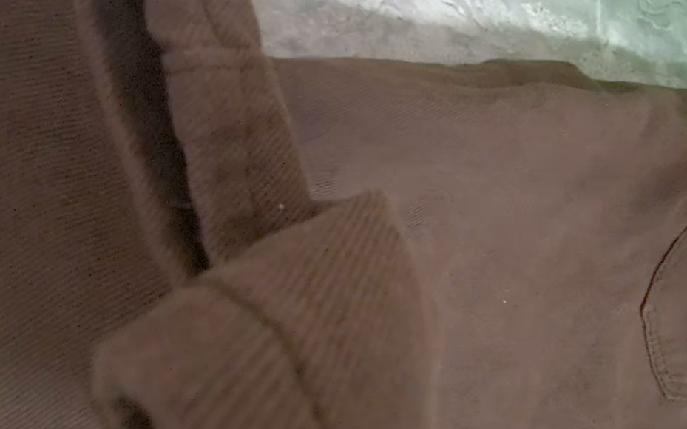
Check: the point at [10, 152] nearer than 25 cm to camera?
yes
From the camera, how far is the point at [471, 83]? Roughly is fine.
The point at [471, 83] sits about 21 cm away.
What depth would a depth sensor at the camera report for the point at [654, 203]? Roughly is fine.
I'd say 27 cm.
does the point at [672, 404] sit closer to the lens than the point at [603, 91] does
no
